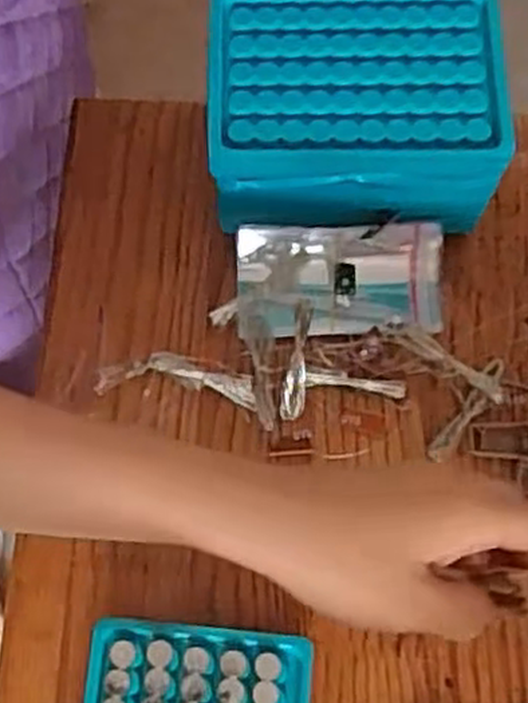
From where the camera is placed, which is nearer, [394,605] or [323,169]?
[394,605]

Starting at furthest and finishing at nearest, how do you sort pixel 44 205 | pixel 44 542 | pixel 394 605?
pixel 44 205
pixel 44 542
pixel 394 605

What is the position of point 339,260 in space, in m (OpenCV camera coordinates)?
(0.037, -0.045, 0.453)

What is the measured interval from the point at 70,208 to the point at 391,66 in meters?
0.18

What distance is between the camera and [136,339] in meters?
0.45

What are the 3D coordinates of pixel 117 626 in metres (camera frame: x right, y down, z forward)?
(-0.064, 0.120, 0.383)

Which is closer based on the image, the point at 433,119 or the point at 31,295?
the point at 433,119

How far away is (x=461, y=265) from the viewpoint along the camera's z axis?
468mm

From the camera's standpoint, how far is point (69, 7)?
532 mm

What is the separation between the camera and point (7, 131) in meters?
0.43

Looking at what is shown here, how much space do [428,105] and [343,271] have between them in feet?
0.28

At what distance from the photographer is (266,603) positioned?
0.41 meters

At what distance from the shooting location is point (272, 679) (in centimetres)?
37.6

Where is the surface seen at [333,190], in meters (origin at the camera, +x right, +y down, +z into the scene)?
(0.032, -0.075, 0.430)

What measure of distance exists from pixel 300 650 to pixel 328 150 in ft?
0.71

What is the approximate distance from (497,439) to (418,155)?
14.0cm

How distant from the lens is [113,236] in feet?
1.53

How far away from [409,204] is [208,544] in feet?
0.68

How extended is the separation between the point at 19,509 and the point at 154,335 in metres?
0.15

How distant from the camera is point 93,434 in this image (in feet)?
1.06

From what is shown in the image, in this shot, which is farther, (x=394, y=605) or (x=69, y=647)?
(x=69, y=647)

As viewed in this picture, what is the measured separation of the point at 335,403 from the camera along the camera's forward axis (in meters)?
0.44

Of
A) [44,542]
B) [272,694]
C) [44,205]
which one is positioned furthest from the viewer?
[44,205]
